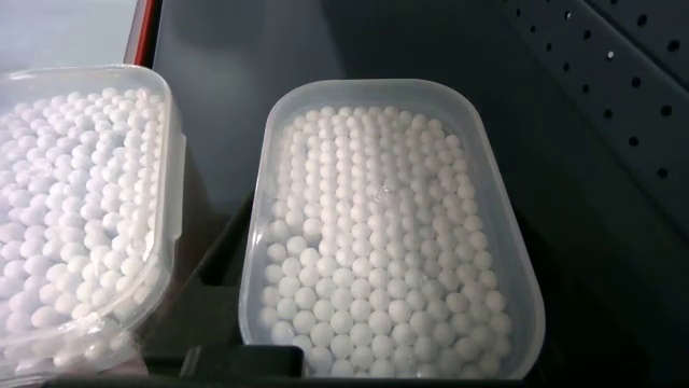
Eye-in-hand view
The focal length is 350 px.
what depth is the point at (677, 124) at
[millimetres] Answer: roughly 191 mm
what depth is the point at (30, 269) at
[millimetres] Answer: roughly 80 mm
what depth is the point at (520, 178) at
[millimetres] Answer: roughly 208 mm
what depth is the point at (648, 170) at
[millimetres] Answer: roughly 207 mm
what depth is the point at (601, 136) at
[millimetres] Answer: roughly 233 mm
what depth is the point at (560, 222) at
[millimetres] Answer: roughly 192 mm
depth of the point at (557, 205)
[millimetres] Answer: roughly 199 mm
